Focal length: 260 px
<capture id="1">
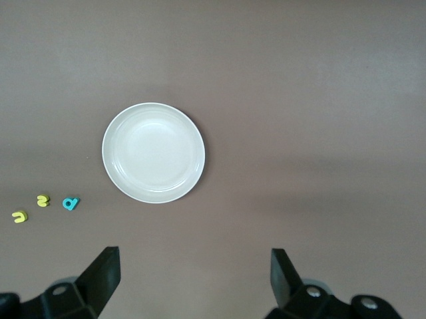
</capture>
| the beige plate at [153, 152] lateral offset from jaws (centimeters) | 10.7 to the left |
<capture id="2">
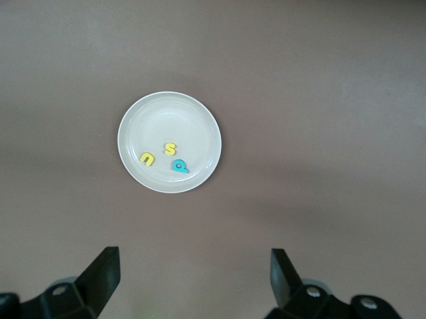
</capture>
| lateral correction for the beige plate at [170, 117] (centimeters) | 7.2 to the left |
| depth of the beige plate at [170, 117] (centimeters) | 49.9 |
